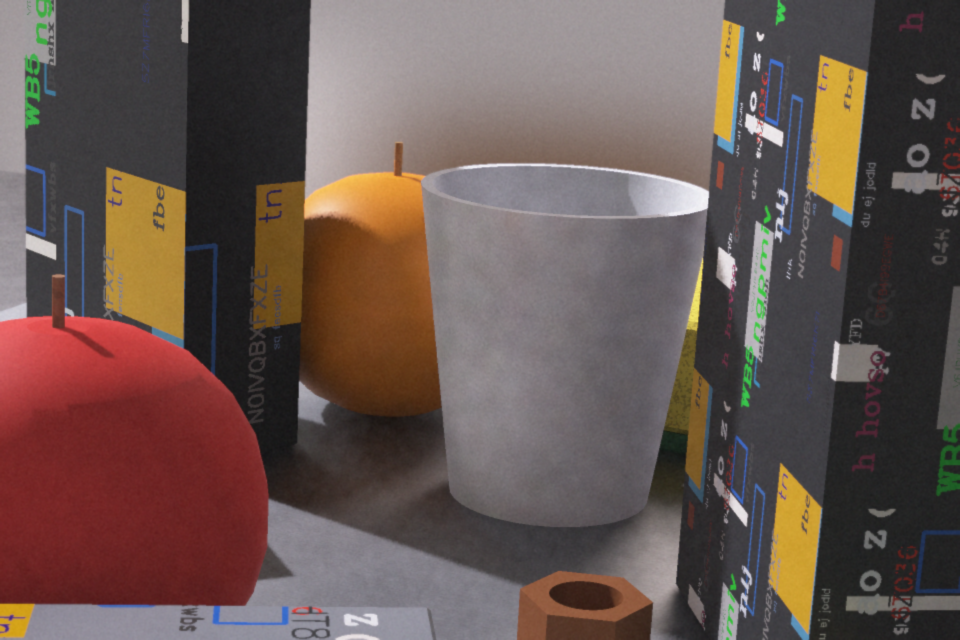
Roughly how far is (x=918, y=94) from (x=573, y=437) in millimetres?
175

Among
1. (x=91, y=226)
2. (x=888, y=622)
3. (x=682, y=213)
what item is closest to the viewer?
(x=888, y=622)

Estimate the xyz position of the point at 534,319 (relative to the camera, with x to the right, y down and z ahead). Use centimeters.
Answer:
(1.4, 0.0, 47.3)

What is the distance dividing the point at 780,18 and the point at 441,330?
0.149 m

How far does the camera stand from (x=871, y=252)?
13.39 inches

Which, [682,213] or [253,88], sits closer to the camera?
[682,213]

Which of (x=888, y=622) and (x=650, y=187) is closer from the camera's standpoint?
(x=888, y=622)

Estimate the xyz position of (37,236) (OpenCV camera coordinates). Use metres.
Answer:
(-0.135, -0.025, 0.570)

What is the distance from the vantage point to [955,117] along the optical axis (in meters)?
0.336

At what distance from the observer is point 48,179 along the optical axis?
0.560 m

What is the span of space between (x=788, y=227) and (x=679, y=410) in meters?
0.187

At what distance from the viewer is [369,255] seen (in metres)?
0.543

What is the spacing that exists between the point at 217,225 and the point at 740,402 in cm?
17.3

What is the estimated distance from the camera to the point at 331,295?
21.42 inches

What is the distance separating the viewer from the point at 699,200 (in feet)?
1.652

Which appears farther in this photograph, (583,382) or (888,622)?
(583,382)

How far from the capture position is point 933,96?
334 millimetres

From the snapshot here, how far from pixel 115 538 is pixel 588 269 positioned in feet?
0.547

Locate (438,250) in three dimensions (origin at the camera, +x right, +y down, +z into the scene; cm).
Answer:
(-1.1, -1.8, 48.7)

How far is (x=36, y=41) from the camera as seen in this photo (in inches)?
21.86

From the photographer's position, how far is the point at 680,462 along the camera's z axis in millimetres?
552

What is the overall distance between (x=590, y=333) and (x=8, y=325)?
0.160m

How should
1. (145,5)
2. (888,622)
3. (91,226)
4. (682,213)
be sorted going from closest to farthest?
(888,622) → (682,213) → (145,5) → (91,226)
